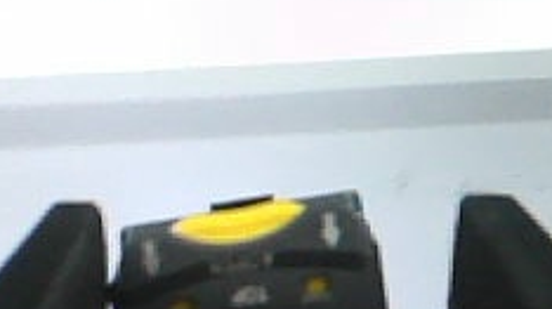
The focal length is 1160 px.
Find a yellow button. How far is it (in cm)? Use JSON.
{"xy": [237, 225], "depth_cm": 12.6}
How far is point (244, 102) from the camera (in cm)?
53.5
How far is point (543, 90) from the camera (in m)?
0.576
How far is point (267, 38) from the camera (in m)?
0.526
